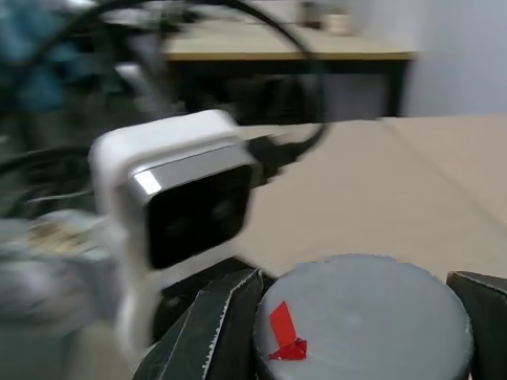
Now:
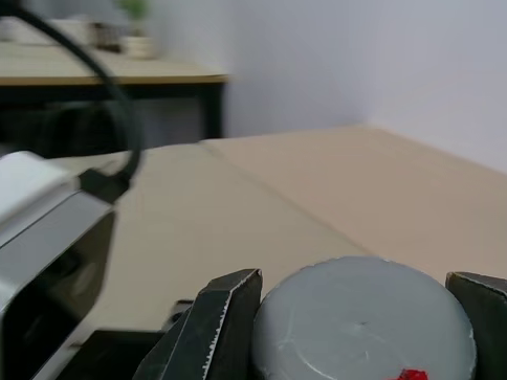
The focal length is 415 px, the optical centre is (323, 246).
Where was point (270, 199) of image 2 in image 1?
[436, 182]
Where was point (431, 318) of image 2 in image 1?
on the gripper
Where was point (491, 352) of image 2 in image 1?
on the gripper
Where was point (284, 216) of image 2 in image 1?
[446, 200]
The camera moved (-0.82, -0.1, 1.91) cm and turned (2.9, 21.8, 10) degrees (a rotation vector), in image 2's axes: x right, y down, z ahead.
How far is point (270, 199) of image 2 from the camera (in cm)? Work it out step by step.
In image 1: (436, 182)
Lens distortion: small
Without the rotation = (436, 182) rotated by (-2.9, -21.8, -10) degrees = (265, 200)
Parallax in x = 265 − 270 = -5 px, too small to triangulate
Depth ≈ 50.7 cm
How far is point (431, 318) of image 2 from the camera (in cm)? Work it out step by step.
In image 1: it moves with the camera, so can't triangulate
Depth ≈ 8.4 cm
